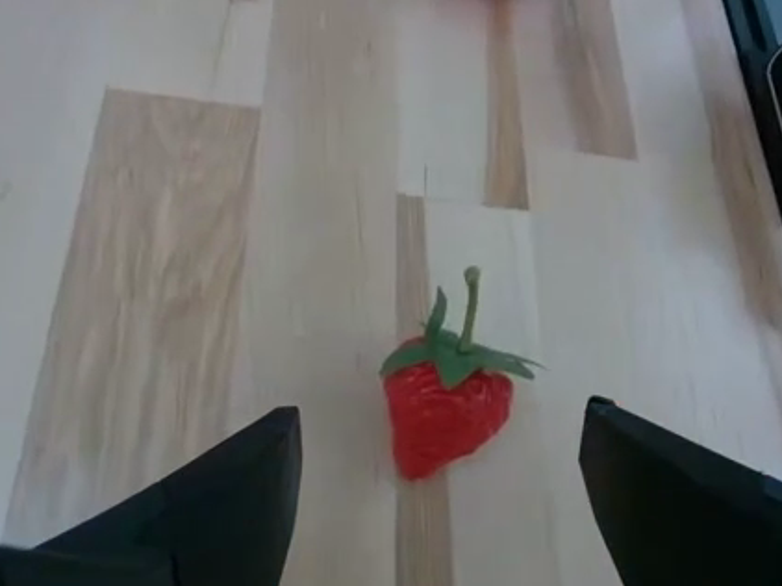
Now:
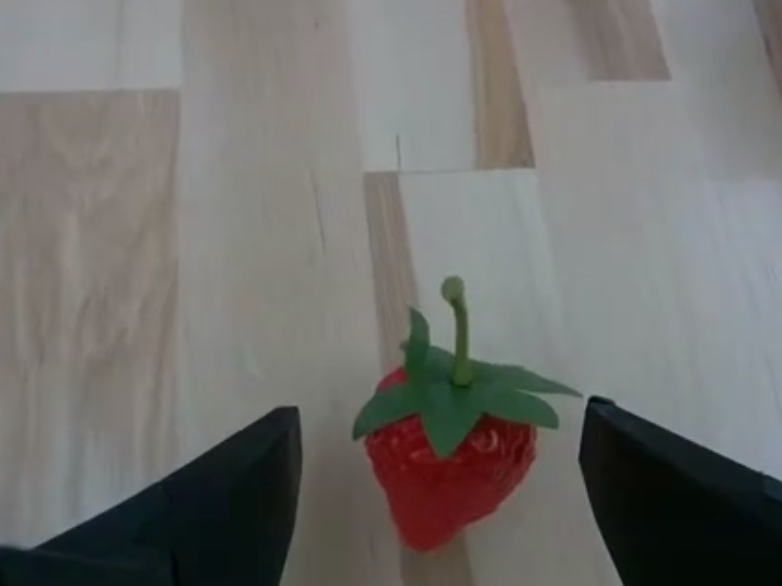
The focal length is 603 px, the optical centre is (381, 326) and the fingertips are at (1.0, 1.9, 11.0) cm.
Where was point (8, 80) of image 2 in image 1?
[126, 78]
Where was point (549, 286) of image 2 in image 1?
[532, 301]
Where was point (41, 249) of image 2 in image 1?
[140, 212]
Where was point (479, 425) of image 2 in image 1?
[474, 374]
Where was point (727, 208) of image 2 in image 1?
[672, 266]
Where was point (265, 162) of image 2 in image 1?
[322, 174]
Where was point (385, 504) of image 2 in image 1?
[391, 433]
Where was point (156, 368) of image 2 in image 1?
[222, 318]
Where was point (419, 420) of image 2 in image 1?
[431, 365]
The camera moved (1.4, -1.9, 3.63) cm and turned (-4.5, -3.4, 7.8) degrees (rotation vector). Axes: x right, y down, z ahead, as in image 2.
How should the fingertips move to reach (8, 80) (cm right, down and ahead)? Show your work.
Same point in image 1: (126, 78)
Lens distortion: small
With the camera's turn undone = (126, 78) rotated by (4.5, 3.4, -7.8) degrees = (125, 63)
Disparity in x = 125 - 8 = 117 px
Pixels from centre = 125 - 381 = -256 px
Depth = (focal length * move right - pixels from centre * move ahead) / disparity = (603 * 1.4 - (-256) * 3.63) / 117 = (844.2 - (-929.28)) / 117 = 1773.48 / 117 = 15.2 cm
Right of the camera: about -9.6 cm
Down from the camera: about -6.2 cm
From the fingertips = (right, down, depth) - fingertips = (-9.6, -6.2, 15.2) - (1.0, 1.9, 11.0) = (-10.6, -8.1, 4.2) cm
Between the fingers? no
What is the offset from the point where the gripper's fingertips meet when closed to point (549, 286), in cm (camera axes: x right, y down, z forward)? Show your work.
Same point in image 1: (532, 301)
Lens distortion: small
With the camera's turn undone = (532, 301) rotated by (4.5, 3.4, -7.8) degrees = (564, 229)
Disparity in y = 229 - 286 = -57 px
Pixels from centre = 229 - 326 = -97 px
Depth = (focal length * move down - pixels from centre * move ahead) / disparity = (603 * (-1.9) - (-97) * 3.63) / (-57) = (-1145.7 - (-352.11)) / (-57) = -793.59 / (-57) = 13.9 cm
Right of the camera = (x - centre x) * depth / focal length = (549 - 381) * 13.9 / 603 = 3.9 cm
Down from the camera = (y - centre y) * depth / focal length = (286 - 326) * 13.9 / 603 = -0.9 cm
From the fingertips = (right, down, depth) - fingertips = (3.9, -0.9, 13.9) - (1.0, 1.9, 11.0) = (2.9, -2.8, 2.9) cm
Between the fingers? no
